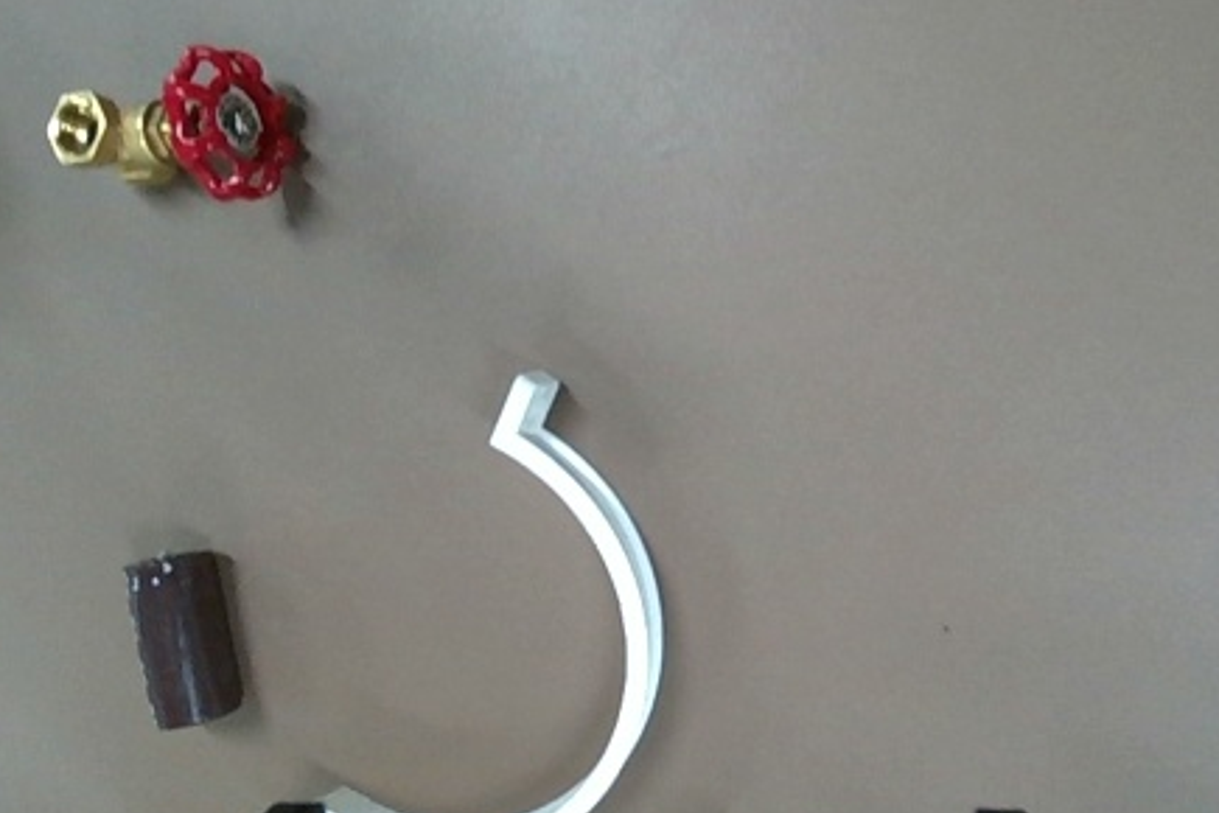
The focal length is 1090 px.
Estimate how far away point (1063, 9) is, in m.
0.340
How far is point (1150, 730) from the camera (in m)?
0.355
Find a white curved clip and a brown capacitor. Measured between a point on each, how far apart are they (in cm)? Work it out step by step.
White curved clip: at (643, 640), depth ≈ 35.9 cm
Brown capacitor: at (180, 640), depth ≈ 39.0 cm
Gap across the image ≈ 16.9 cm
Depth gap = 39.0 - 35.9 = 3.1 cm
Straight-line distance = √(gap across the image² + depth gap²) = √(16.9² + 3.1²) = 17.2 cm
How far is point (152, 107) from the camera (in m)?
0.370
